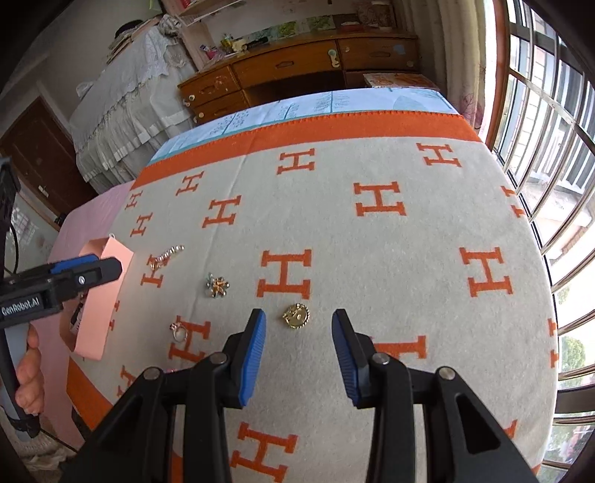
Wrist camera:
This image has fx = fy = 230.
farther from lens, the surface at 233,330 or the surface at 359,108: surface at 359,108
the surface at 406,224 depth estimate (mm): 182
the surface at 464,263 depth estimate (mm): 150
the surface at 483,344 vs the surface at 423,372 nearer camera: surface at 423,372
